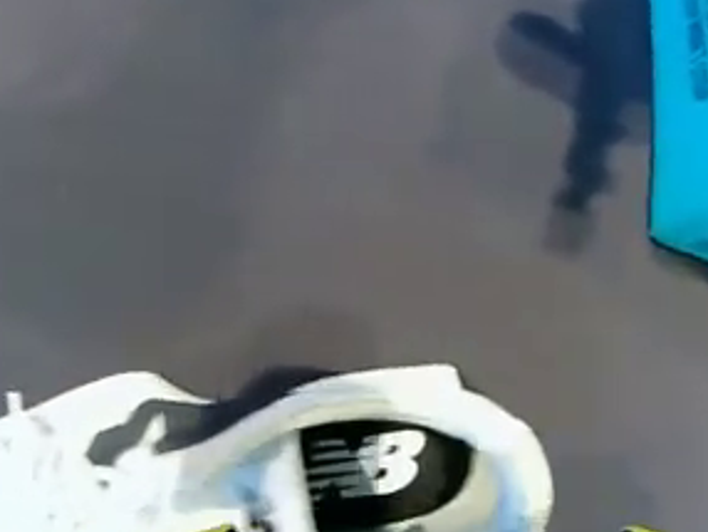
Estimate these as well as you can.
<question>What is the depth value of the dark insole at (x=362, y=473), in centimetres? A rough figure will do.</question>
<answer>21</answer>
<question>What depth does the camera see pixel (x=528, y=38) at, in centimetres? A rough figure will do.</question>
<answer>31</answer>
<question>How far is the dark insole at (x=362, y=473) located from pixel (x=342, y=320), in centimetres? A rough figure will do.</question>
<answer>8</answer>
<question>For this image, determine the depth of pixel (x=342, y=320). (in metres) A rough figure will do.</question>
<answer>0.26</answer>
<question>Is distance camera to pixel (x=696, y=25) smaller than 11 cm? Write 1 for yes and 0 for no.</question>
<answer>0</answer>
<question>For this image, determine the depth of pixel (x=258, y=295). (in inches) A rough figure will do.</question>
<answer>10</answer>
